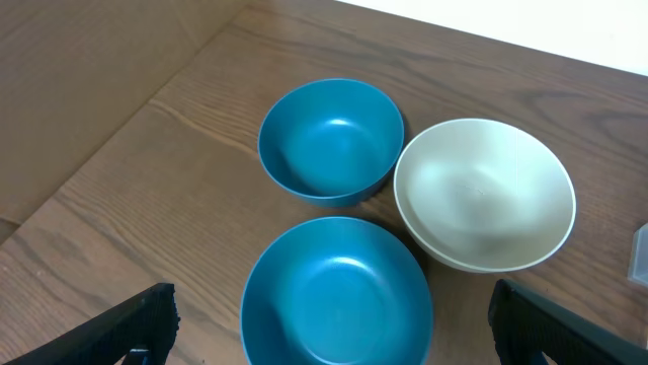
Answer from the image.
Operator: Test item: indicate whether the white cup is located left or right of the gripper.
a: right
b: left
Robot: a: right
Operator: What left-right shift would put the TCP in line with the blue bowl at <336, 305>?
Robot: 10 millimetres right.
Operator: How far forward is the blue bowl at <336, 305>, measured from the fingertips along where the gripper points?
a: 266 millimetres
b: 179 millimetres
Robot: b: 179 millimetres
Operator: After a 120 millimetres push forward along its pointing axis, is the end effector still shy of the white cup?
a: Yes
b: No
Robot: a: Yes
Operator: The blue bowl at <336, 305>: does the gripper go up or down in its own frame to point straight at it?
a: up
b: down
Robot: b: down
